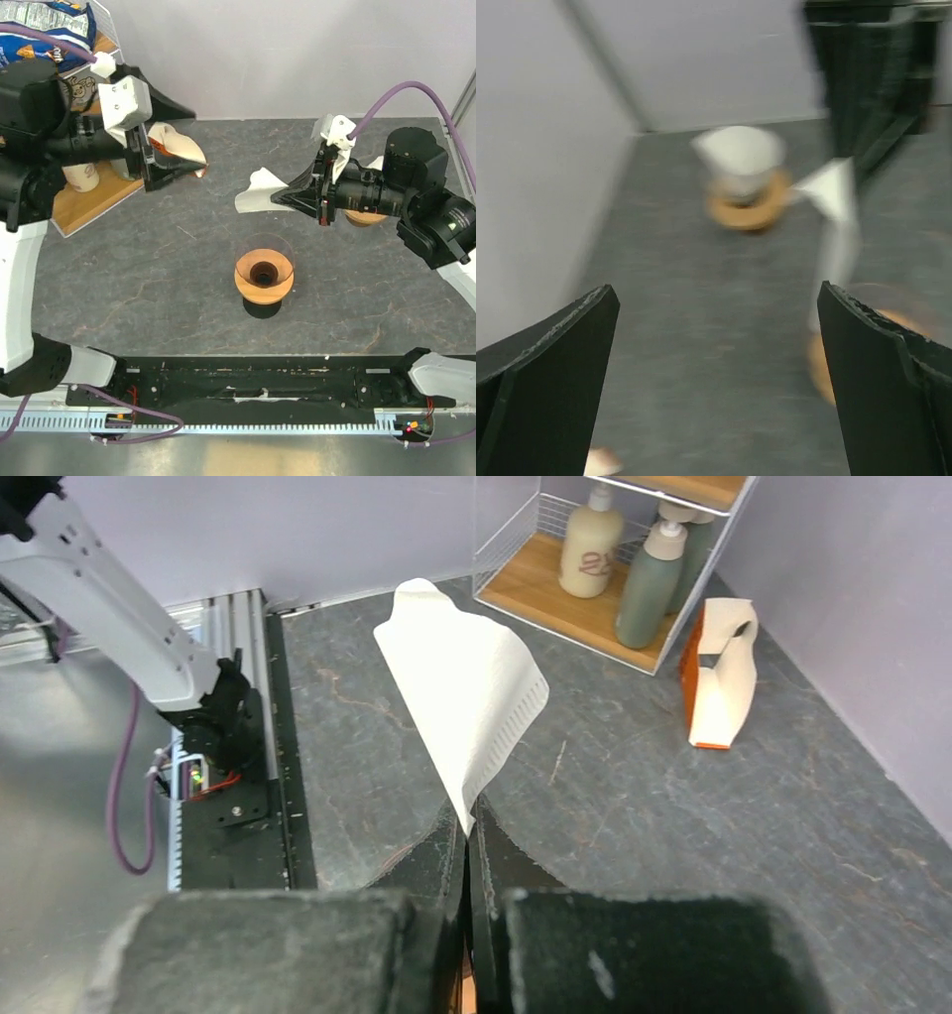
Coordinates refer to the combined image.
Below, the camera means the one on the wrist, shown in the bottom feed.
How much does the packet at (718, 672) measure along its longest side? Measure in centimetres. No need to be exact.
19
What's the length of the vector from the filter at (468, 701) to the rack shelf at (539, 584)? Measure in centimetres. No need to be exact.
71
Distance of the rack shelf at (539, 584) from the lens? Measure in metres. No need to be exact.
0.77
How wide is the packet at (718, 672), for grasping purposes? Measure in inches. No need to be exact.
4
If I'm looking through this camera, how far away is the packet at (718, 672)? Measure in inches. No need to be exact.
23
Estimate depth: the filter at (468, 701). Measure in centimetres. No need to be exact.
12
